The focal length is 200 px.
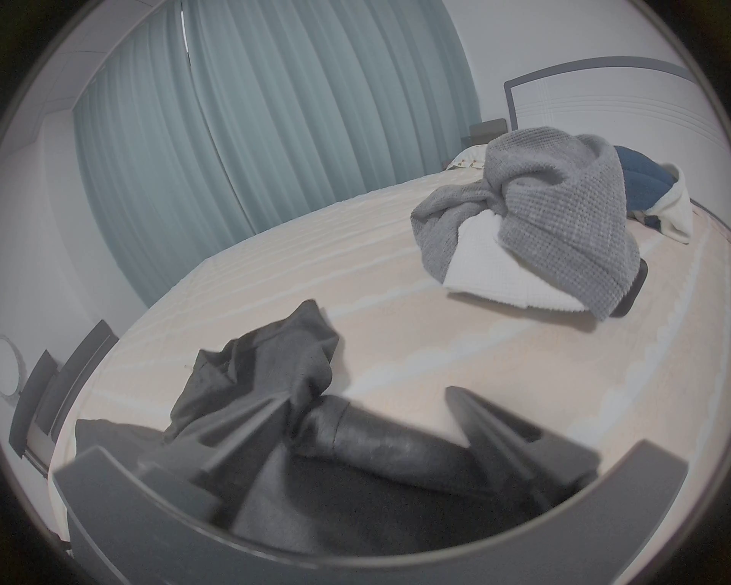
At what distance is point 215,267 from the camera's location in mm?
646

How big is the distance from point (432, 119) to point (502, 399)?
1.521m

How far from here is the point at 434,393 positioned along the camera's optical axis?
0.099m

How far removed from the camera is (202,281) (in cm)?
53.5

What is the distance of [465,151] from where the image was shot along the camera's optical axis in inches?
29.57

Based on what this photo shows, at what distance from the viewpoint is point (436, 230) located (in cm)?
18.8

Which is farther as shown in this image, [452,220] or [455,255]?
[452,220]

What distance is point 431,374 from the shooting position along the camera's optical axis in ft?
0.357

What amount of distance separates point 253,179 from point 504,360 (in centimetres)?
144.3

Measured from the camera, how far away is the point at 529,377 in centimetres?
8.5

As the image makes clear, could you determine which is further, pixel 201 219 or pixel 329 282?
pixel 201 219

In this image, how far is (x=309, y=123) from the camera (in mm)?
909

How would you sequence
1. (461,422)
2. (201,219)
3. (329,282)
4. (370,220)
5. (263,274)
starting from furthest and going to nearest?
(201,219) > (370,220) > (263,274) > (329,282) > (461,422)

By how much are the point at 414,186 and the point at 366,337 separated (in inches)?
27.64

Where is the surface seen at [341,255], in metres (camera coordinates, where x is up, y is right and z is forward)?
(0.057, -0.036, 0.297)

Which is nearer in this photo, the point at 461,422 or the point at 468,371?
the point at 461,422

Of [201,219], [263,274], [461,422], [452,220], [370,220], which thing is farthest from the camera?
[201,219]

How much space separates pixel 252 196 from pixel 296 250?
3.429ft

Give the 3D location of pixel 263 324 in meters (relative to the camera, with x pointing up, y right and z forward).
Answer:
(-0.035, -0.112, 0.202)

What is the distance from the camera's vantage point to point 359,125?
3.120 ft

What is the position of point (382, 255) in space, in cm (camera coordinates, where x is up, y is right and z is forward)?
(4.8, 2.3, 25.2)

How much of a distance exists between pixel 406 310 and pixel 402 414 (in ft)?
0.273

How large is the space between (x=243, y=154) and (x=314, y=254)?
1198 mm
